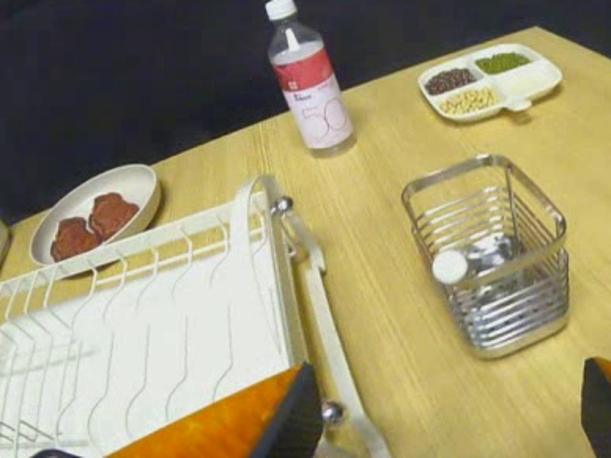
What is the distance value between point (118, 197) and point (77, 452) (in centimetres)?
38.3

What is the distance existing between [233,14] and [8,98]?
40.1 centimetres

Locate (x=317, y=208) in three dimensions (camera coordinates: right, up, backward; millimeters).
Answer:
(11, 22, -486)

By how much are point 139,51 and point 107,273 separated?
0.38 m

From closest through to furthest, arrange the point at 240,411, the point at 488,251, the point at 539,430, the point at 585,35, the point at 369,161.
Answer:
the point at 240,411
the point at 539,430
the point at 488,251
the point at 369,161
the point at 585,35

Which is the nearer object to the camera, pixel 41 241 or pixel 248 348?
pixel 248 348

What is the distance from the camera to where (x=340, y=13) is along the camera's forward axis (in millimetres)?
677

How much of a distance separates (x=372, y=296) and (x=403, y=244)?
0.06m

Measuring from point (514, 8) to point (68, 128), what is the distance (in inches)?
29.15

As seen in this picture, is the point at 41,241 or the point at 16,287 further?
the point at 41,241

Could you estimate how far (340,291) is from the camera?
0.39 m

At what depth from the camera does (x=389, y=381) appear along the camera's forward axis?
0.30 m

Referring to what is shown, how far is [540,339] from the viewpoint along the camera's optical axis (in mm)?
280

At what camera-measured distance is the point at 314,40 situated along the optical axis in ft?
1.60

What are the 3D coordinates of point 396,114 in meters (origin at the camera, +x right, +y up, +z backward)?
(0.105, 0.156, -0.591)

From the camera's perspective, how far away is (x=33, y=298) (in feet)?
1.75

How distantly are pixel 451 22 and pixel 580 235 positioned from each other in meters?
0.52

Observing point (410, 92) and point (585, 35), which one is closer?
point (410, 92)

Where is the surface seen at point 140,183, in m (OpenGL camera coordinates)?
(-0.214, 0.060, -0.639)

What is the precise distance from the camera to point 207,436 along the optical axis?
116 millimetres

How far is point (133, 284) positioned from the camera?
48.6cm

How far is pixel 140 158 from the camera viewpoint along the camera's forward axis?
794mm

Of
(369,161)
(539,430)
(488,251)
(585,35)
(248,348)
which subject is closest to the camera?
(539,430)
